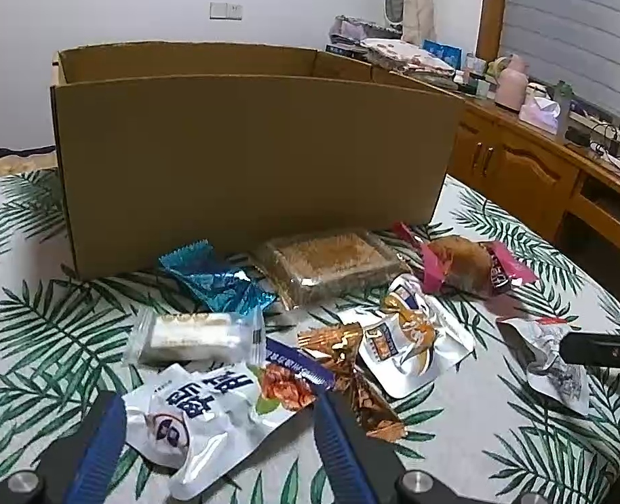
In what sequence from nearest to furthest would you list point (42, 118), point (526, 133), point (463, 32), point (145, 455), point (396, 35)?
1. point (145, 455)
2. point (526, 133)
3. point (42, 118)
4. point (463, 32)
5. point (396, 35)

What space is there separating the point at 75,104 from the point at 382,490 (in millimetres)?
203

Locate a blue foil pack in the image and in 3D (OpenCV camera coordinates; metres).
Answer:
[216,280], at (-0.052, 0.016, 0.228)

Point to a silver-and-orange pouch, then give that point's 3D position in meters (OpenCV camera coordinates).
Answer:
(412, 341), at (0.059, 0.048, 0.226)

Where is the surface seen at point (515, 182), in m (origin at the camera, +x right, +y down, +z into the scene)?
(0.764, -0.264, 1.385)

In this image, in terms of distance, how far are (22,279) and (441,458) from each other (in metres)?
0.264

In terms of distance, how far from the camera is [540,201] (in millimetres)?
1303

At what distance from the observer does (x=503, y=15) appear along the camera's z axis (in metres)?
1.672

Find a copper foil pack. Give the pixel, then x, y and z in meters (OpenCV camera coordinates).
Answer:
[351, 372], at (0.020, 0.053, 0.182)

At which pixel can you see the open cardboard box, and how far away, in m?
[253,168], 0.250 m

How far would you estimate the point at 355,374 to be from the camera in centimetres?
18.4

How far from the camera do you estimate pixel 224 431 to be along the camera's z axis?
0.150 meters

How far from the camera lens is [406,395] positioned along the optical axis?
8.04 inches

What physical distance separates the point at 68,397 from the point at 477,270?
268mm

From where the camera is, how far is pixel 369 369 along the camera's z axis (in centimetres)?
21.3

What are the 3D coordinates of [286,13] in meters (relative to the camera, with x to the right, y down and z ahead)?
(-0.063, -1.285, 1.993)

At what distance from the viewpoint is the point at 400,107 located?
285 millimetres

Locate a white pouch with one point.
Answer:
[209, 422]

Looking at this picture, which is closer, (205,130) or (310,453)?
(310,453)

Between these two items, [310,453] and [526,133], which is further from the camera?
[526,133]

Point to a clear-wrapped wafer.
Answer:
(192, 332)

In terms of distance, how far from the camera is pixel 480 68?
68.93 inches

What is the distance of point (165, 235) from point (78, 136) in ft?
0.275
